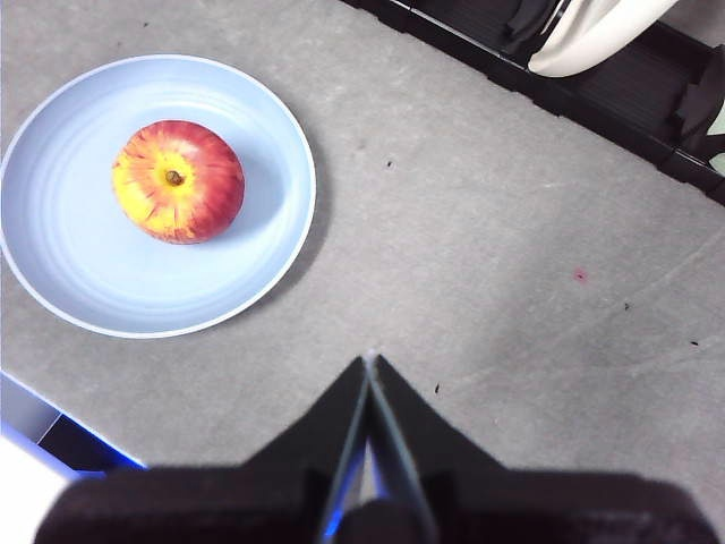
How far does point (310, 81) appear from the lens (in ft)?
1.280

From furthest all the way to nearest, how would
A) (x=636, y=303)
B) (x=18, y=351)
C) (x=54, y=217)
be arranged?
(x=636, y=303) → (x=54, y=217) → (x=18, y=351)

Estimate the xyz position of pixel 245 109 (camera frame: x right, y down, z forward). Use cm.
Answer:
(-9.1, -11.6, 37.0)

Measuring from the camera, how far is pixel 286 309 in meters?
0.339

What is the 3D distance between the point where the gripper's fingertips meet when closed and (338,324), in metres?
0.207

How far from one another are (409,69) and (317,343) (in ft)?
0.737

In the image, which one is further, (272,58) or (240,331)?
(272,58)

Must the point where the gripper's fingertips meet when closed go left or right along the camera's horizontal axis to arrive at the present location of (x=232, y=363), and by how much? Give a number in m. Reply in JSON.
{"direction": "left", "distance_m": 0.088}

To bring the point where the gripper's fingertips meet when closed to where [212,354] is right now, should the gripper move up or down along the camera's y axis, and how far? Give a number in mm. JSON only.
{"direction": "down", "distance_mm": 27}

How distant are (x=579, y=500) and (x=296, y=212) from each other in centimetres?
31.5

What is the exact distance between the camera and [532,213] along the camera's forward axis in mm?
375

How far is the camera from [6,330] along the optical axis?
1.040 feet

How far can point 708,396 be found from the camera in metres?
0.348

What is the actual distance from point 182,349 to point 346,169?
167 mm

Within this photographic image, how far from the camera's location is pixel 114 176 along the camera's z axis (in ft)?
0.956

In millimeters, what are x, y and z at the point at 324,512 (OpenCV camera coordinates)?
(-6, 33, 70)

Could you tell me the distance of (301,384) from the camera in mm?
326

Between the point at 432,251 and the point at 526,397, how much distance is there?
0.380ft

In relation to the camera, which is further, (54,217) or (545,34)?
(545,34)

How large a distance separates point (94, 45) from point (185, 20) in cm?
6.9

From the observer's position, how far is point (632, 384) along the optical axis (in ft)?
1.132

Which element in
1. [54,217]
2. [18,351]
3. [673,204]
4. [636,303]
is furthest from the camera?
[673,204]

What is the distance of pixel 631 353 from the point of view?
1.153 ft

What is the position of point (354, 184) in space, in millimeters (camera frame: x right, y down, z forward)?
(-13, -63, 370)

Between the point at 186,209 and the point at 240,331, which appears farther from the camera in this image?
the point at 240,331

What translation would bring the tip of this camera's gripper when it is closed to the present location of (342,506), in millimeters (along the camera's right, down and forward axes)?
(-5, 15, -45)

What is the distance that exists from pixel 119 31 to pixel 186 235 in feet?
0.649
